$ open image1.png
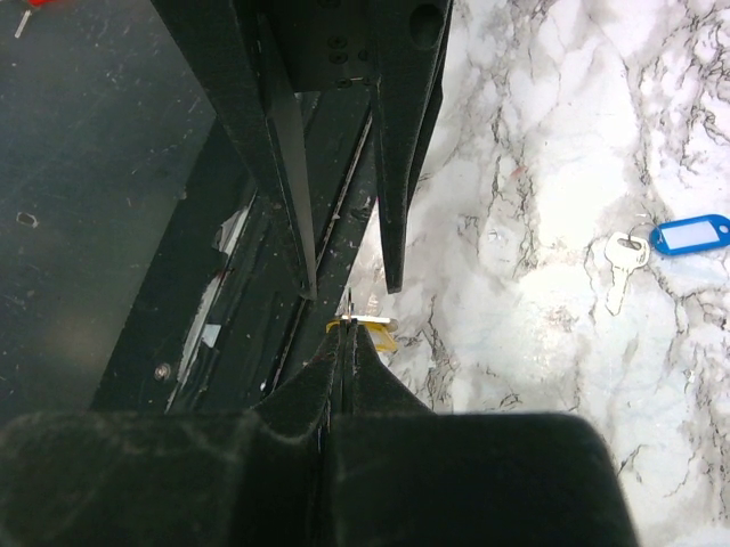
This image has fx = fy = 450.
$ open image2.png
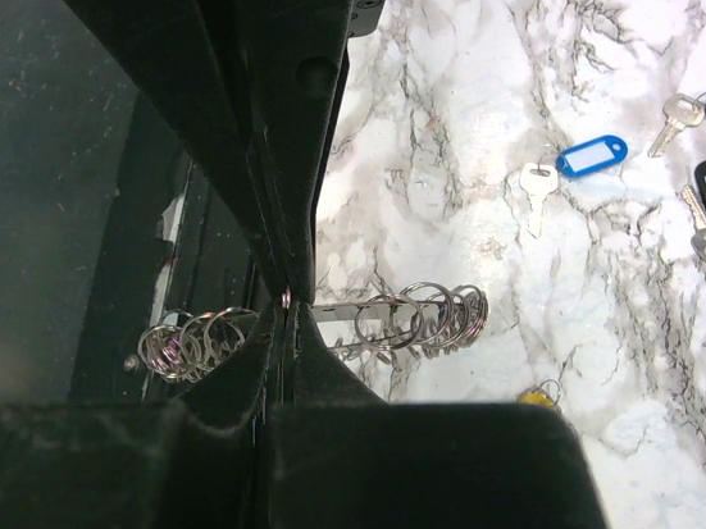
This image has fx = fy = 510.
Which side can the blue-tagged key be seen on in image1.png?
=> right
